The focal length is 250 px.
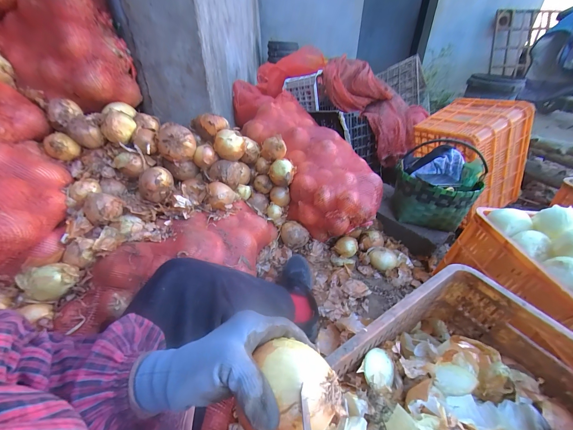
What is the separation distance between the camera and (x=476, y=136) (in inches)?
37.69

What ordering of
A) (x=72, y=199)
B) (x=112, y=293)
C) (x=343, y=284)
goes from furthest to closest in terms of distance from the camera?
(x=343, y=284), (x=72, y=199), (x=112, y=293)

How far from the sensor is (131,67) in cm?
78.1

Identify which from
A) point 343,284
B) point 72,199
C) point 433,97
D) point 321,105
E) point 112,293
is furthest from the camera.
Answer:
point 433,97

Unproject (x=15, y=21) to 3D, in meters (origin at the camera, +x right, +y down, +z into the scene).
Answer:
(-0.754, -0.539, 0.697)

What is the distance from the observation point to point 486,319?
1.636 ft

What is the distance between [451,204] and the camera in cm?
80.9

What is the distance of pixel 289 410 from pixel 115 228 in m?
0.628

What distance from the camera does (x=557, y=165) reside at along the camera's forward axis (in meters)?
1.328

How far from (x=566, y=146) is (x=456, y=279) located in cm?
135.0

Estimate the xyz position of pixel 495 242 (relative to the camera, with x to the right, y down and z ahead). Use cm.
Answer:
(53.3, 6.9, 63.7)

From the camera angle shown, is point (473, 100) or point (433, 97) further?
point (433, 97)

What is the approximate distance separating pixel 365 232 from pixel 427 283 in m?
0.458

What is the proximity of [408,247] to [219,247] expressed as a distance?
0.683 metres

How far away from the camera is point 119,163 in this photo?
0.705 metres

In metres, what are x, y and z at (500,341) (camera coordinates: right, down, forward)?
(0.419, 0.248, 0.490)

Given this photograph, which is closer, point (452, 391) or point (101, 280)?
point (452, 391)

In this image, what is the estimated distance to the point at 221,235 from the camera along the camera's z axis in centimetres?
68.6

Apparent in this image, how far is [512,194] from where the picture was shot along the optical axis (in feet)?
3.701

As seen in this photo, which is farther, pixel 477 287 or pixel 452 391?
pixel 477 287

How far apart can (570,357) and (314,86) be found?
1114 mm

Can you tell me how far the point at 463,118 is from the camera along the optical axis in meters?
1.060

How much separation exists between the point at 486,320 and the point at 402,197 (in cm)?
48.5
